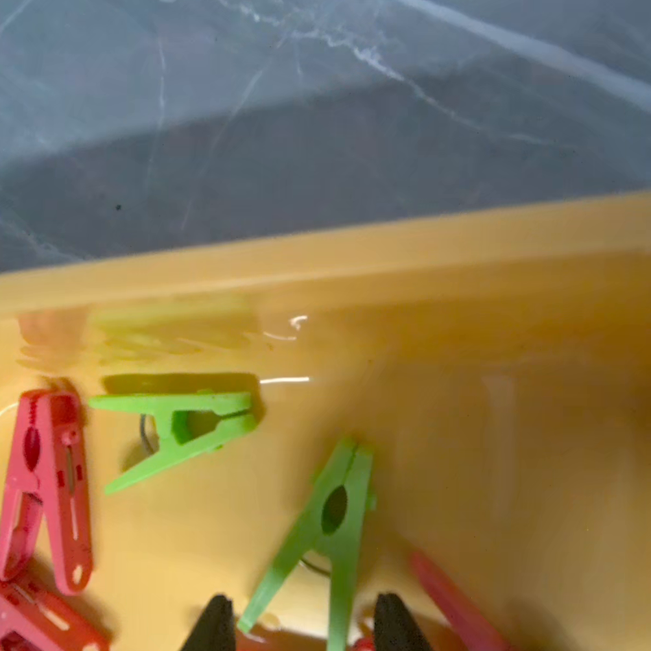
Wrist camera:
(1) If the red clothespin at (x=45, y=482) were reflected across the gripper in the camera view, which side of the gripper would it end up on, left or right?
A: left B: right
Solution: B
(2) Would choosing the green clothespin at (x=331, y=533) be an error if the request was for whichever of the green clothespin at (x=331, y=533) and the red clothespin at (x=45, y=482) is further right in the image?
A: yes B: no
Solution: B
